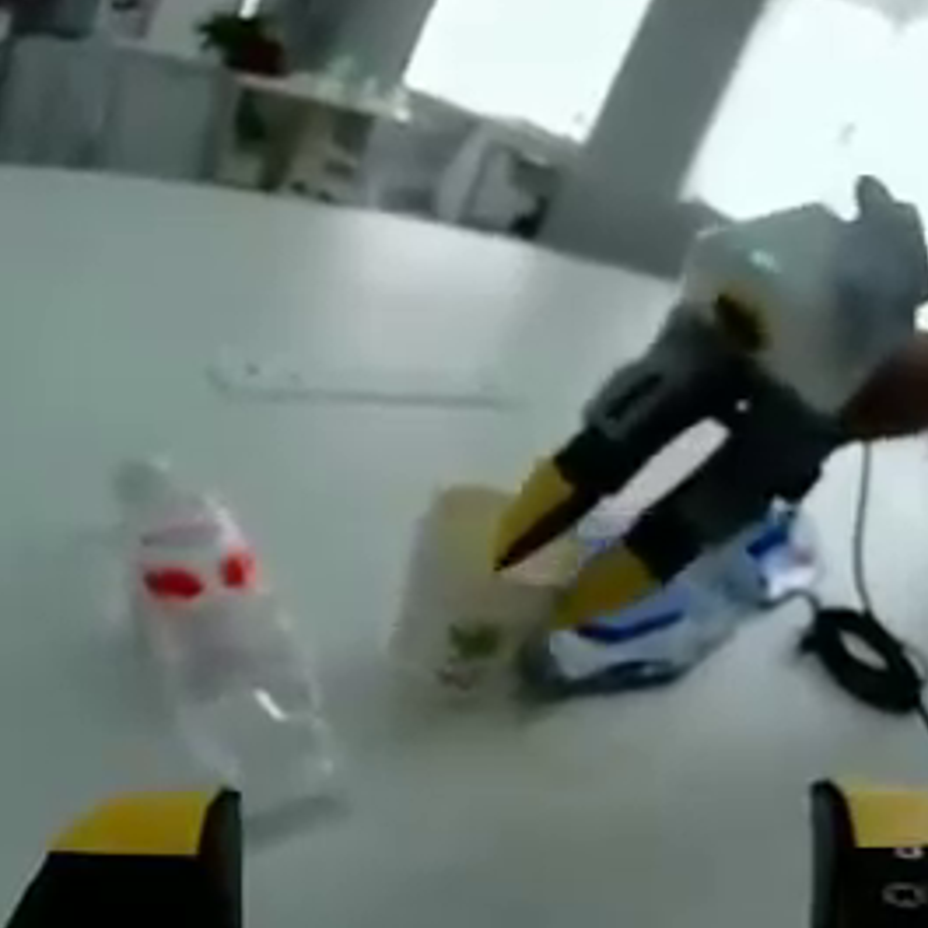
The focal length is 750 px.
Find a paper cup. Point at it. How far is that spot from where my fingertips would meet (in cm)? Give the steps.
Where the fingertips would meet: at (493, 765), depth ≈ 12.4 cm
Paper cup: at (464, 614), depth ≈ 30.2 cm
Forward = object depth - fingertip depth = 30.2 - 12.4 = 17.8 cm
Right of the fingertips ≈ -1.5 cm
Down from the fingertips ≈ 0.5 cm
Distance = √(forward² + right² + down²) = √(17.8² + (-1.5)² + 0.5²) = 17.9 cm
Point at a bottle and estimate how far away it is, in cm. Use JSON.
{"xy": [222, 646], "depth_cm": 25.1}
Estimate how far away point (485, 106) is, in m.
3.719
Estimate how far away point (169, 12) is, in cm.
416.1
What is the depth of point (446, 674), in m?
0.328
